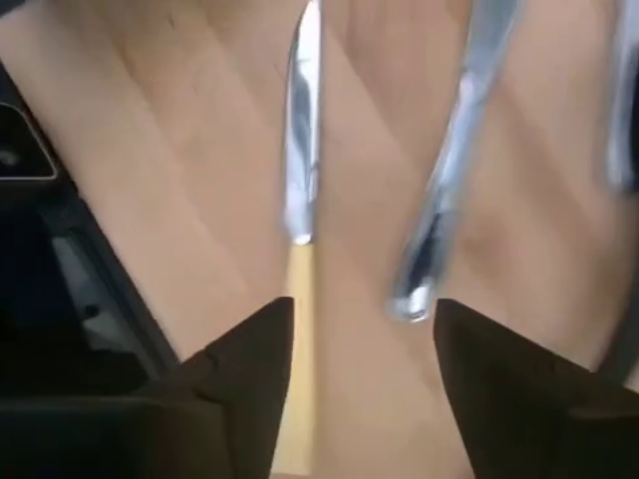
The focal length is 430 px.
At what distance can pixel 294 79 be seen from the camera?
0.658 ft

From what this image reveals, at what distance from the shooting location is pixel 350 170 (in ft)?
0.657

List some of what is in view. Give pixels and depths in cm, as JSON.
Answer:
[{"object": "yellow-handled knife", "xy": [301, 200], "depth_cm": 20.7}]

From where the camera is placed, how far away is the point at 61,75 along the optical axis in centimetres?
22.5

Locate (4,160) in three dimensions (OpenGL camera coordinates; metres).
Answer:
(-0.143, 0.036, -0.198)

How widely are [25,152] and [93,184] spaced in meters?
0.032

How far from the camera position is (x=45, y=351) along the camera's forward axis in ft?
0.800

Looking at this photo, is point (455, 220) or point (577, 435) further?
point (455, 220)

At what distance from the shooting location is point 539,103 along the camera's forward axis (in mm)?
179

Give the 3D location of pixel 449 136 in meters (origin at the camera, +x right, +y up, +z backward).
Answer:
(0.057, 0.045, -0.188)

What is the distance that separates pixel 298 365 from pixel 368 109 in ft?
0.422

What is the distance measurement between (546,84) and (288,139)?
0.115 metres

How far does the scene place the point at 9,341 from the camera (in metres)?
0.246

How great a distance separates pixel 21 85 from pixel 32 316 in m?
0.124

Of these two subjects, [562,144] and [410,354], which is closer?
[562,144]

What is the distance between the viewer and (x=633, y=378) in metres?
0.184

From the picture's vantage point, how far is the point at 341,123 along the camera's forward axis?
19.9cm

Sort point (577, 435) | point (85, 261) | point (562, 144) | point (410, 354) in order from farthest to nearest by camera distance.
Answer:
point (85, 261)
point (410, 354)
point (562, 144)
point (577, 435)
